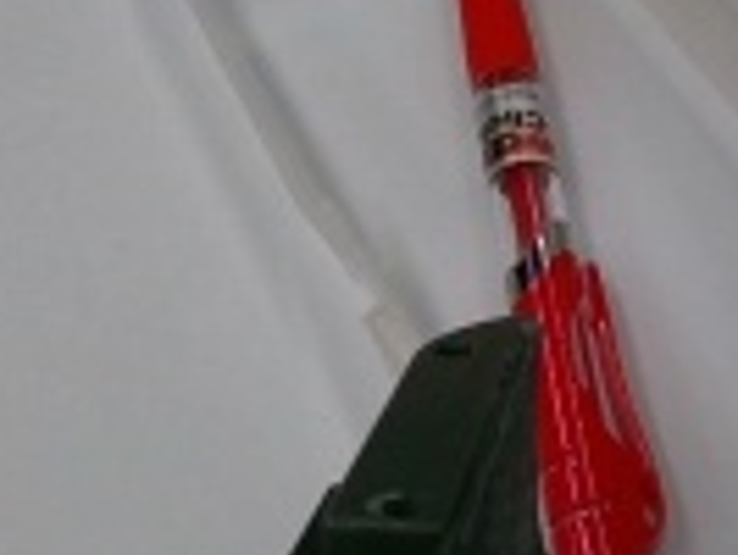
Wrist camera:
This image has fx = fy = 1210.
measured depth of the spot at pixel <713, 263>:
0.181 m
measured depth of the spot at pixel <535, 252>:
0.181 m
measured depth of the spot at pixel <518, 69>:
0.198 m
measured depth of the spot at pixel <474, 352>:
0.096 m
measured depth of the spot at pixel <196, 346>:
0.204 m
